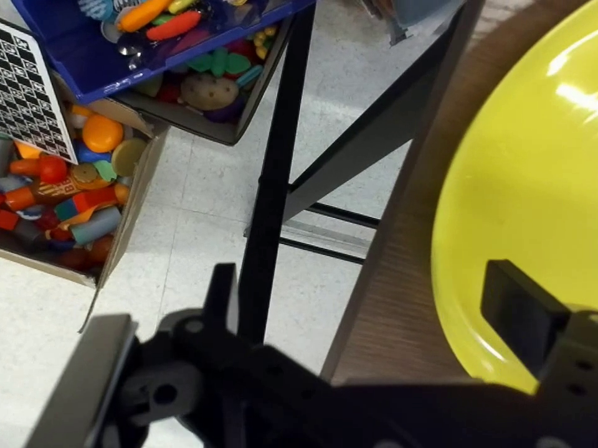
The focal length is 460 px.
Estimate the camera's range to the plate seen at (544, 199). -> 173 mm
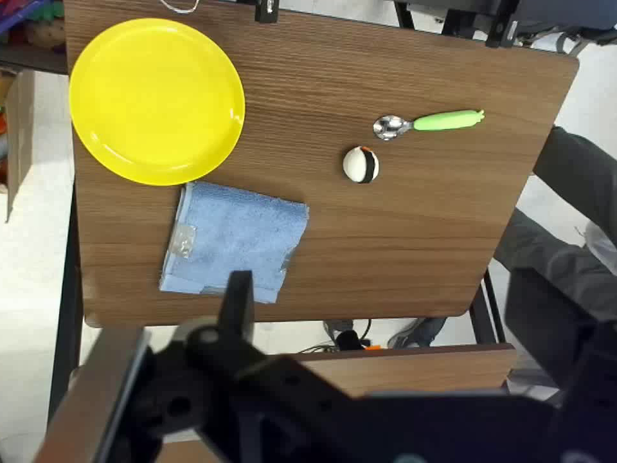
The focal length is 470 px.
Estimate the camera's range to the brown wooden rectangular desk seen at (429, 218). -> 691 mm
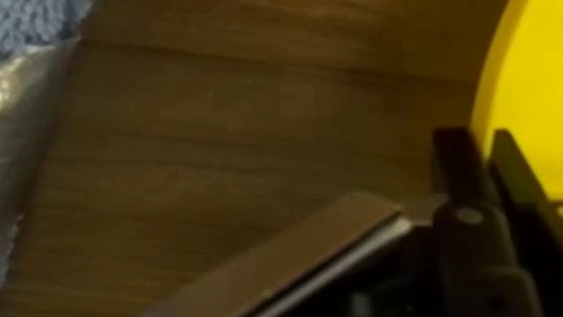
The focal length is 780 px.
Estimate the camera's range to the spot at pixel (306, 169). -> 197 mm
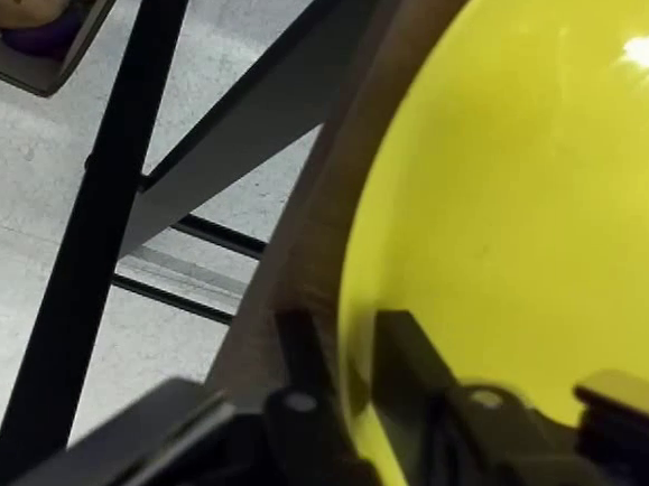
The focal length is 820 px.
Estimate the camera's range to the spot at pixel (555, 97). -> 167 mm
